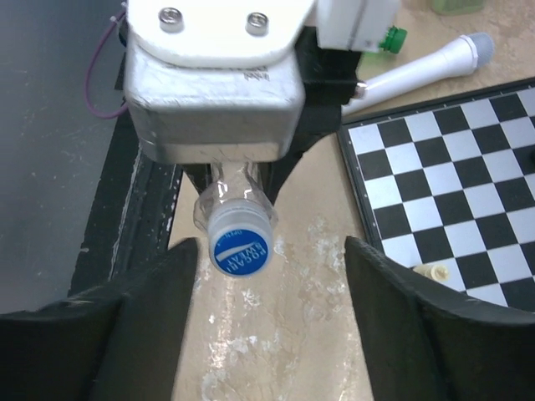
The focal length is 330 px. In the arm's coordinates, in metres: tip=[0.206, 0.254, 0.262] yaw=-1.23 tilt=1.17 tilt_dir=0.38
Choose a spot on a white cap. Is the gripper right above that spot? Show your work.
White cap: pixel (240, 231)
Spot straight below the gripper: (271, 245)
Offset right in the image ≈ -0.013 m
Offset up in the image ≈ 0.005 m
Image right, in the arm's axes = (cos(yaw), sin(yaw)) = (cos(-1.23), sin(-1.23)) = (0.334, -0.942)
Image up, in the arm's axes = (-sin(yaw), cos(yaw)) = (0.942, 0.334)
Move = offset right × image right + offset up × image up = -0.013 × (0.334, -0.942) + 0.005 × (0.942, 0.334) = (0.000, 0.014) m
Goal = tip + move = (0.206, 0.254) + (0.000, 0.014) = (0.206, 0.268) m
Length of the move = √(0.000² + 0.014²) = 0.014 m
Lined up (within 0.02 m)? 0.014 < 0.02, so yes
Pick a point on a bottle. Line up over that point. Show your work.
Bottle: pixel (235, 212)
Spot straight below the gripper: (271, 245)
Offset right in the image ≈ -0.017 m
Offset up in the image ≈ 0.016 m
Image right, in the arm's axes = (cos(yaw), sin(yaw)) = (cos(-1.23), sin(-1.23)) = (0.334, -0.942)
Image up, in the arm's axes = (-sin(yaw), cos(yaw)) = (0.942, 0.334)
Move = offset right × image right + offset up × image up = -0.017 × (0.334, -0.942) + 0.016 × (0.942, 0.334) = (0.009, 0.021) m
Goal = tip + move = (0.206, 0.254) + (0.009, 0.021) = (0.215, 0.275) m
Length of the move = √(0.009² + 0.021²) = 0.023 m
Already lined up (within 0.02 m)? 0.023 ≥ 0.02, so no
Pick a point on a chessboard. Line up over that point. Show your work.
Chessboard: pixel (440, 169)
Spot straight below the gripper: (271, 245)
Offset right in the image ≈ 0.178 m
Offset up in the image ≈ 0.128 m
Image right, in the arm's axes = (cos(yaw), sin(yaw)) = (cos(-1.23), sin(-1.23)) = (0.334, -0.942)
Image up, in the arm's axes = (-sin(yaw), cos(yaw)) = (0.942, 0.334)
Move = offset right × image right + offset up × image up = 0.178 × (0.334, -0.942) + 0.128 × (0.942, 0.334) = (0.180, -0.125) m
Goal = tip + move = (0.206, 0.254) + (0.180, -0.125) = (0.386, 0.129) m
Length of the move = √(0.180² + (-0.125)²) = 0.219 m
Already lined up (within 0.02 m)? 0.219 ≥ 0.02, so no
